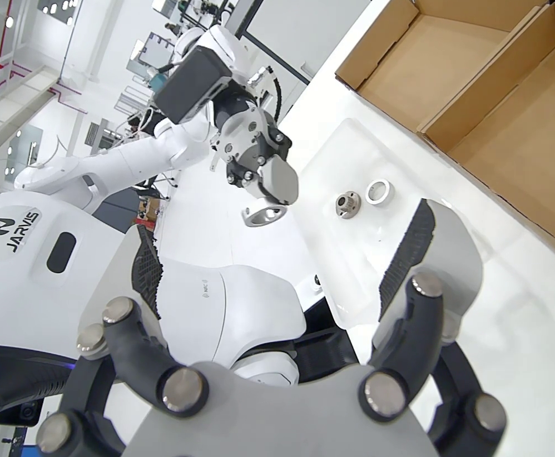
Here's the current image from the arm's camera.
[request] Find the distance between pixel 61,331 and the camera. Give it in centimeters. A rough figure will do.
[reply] 33 cm
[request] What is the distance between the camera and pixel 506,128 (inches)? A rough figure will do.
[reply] 13 in
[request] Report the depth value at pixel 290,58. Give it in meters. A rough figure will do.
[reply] 0.95 m
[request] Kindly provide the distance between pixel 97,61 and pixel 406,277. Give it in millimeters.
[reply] 7295 mm
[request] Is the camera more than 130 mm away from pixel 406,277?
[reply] no
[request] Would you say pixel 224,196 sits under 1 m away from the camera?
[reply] no
